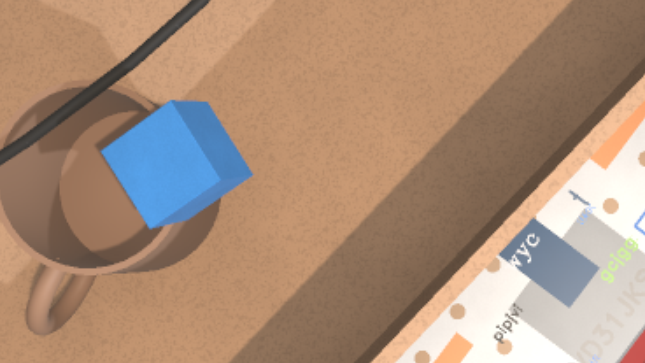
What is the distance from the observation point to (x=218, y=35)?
0.518m

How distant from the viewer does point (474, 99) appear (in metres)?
0.502

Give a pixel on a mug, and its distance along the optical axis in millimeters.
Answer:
(81, 202), 515 millimeters

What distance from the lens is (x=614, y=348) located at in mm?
488

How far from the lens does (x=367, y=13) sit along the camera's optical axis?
0.511 metres

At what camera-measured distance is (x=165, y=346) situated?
1.671 feet

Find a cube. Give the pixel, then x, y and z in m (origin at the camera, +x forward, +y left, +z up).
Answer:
[176, 162], at (0.394, 0.057, 0.007)
